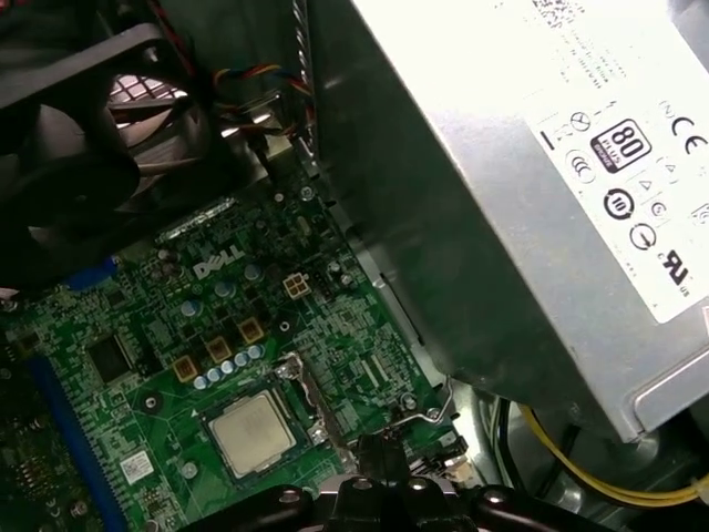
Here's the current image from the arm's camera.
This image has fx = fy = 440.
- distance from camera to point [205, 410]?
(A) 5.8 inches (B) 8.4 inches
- (B) 8.4 inches
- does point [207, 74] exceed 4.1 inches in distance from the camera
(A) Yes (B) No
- (A) Yes
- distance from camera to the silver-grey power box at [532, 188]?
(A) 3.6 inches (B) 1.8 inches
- (A) 3.6 inches
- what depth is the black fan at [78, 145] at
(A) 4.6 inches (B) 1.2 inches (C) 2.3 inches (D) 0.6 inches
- (A) 4.6 inches
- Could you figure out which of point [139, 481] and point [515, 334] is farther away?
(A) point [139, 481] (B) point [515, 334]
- (A) point [139, 481]
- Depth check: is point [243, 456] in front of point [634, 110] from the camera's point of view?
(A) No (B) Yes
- (A) No
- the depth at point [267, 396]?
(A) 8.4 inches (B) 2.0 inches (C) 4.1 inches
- (A) 8.4 inches
